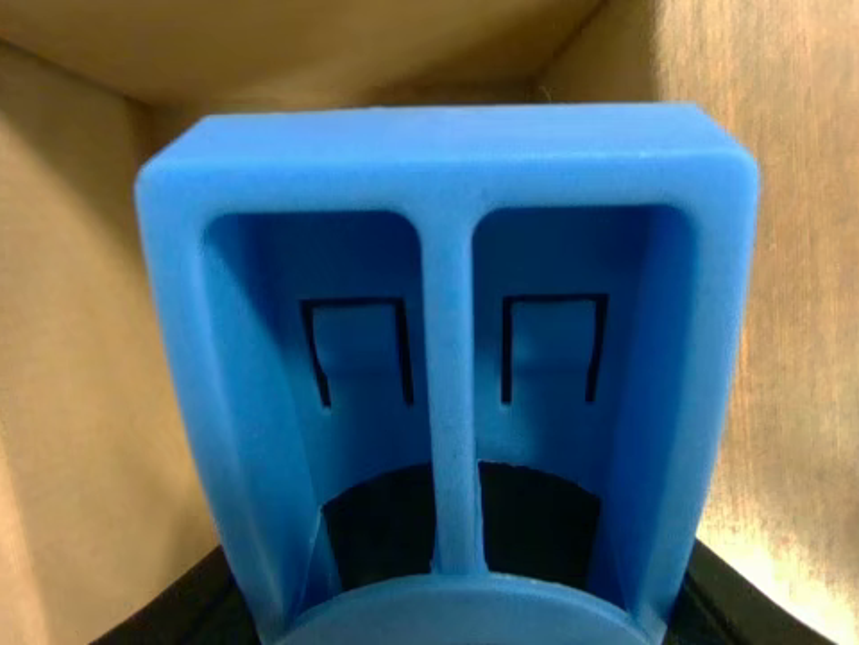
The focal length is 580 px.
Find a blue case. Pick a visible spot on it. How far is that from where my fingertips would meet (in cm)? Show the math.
Where the fingertips would meet: pixel (462, 529), depth ≈ 9.5 cm
Blue case: pixel (450, 275), depth ≈ 5.1 cm
Ahead = object depth − fingertip depth = 5.1 − 9.5 = -4.4 cm
Right of the fingertips ≈ -0.1 cm
Down from the fingertips ≈ -3.8 cm
Total distance = √(ahead² + right² + down²) = √((-4.4)² + (-0.1)² + (-3.8)²) = 5.8 cm
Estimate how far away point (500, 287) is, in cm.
6.2
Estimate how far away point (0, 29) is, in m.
0.12
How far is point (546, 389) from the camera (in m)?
0.07
